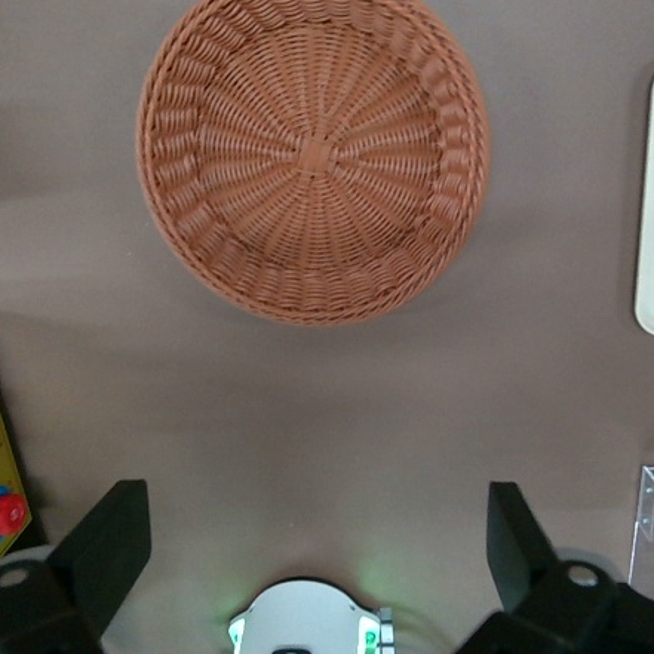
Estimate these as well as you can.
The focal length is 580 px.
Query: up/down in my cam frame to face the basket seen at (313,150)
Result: up
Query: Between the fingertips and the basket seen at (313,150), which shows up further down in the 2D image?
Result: the fingertips
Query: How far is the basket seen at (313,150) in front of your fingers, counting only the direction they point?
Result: ~37.5 cm
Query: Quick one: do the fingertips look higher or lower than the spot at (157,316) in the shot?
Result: lower
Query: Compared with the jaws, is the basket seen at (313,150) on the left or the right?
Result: left
